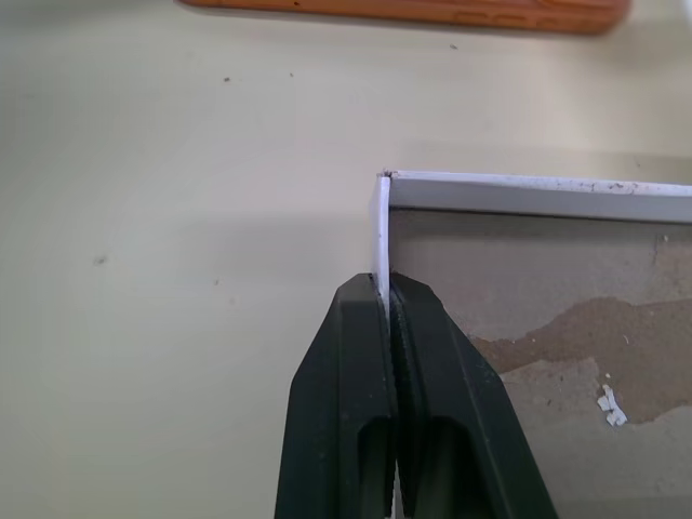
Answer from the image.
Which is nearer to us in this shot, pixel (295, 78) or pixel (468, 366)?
The nearer one is pixel (468, 366).

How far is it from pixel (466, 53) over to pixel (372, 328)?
Approximately 12.4 centimeters.

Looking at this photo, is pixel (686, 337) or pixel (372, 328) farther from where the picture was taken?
Pixel (686, 337).

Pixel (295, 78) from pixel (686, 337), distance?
13.5 centimeters

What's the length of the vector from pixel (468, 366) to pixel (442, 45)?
Close to 12.7 centimeters.

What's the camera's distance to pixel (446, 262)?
Estimated at 10.8 centimeters.

